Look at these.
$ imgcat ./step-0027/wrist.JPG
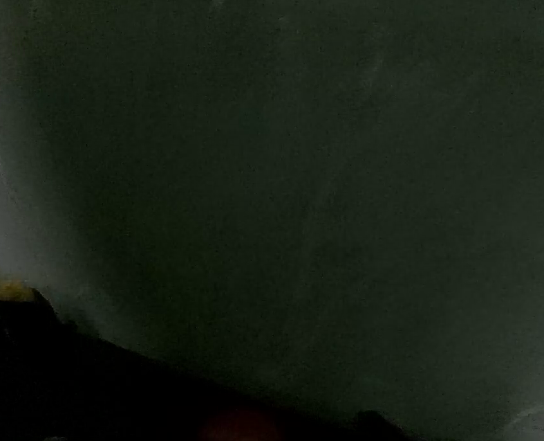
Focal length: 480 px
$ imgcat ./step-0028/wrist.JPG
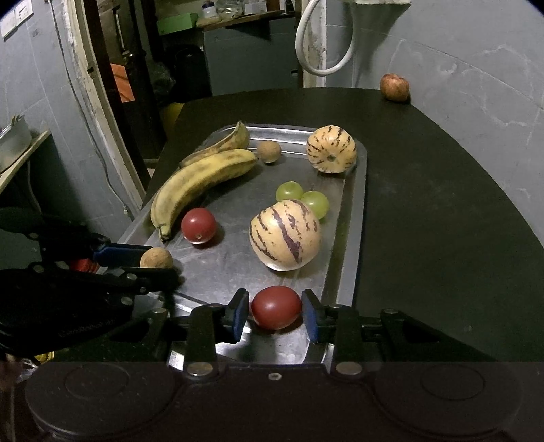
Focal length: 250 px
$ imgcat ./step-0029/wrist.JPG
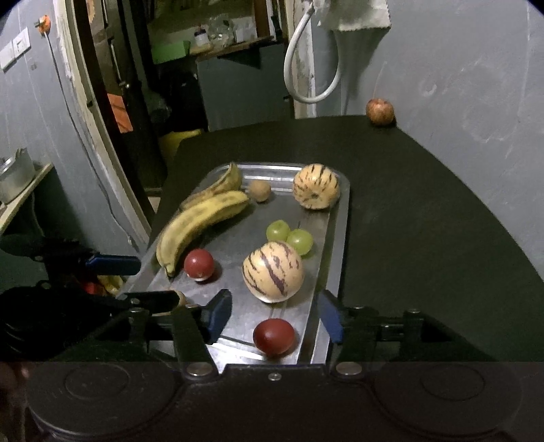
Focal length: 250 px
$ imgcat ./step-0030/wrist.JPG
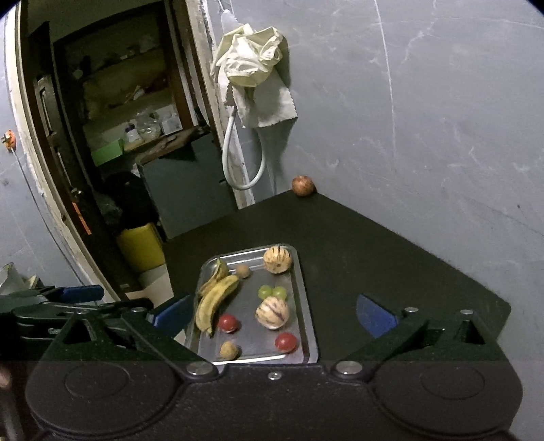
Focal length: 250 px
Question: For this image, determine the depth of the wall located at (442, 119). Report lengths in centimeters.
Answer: The depth is 31.7 cm.

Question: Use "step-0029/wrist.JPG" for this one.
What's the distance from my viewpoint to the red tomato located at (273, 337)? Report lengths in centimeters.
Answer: It's about 17.7 cm away.

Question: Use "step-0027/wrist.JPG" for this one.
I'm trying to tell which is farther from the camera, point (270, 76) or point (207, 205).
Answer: Point (207, 205) is farther.

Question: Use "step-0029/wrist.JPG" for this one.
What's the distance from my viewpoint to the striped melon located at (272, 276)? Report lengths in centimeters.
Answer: Roughly 19.3 cm.

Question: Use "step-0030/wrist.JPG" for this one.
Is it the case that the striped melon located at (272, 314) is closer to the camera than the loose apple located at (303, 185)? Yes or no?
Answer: Yes

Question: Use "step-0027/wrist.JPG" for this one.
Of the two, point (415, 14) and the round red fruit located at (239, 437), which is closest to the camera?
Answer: Point (415, 14) sits closer.

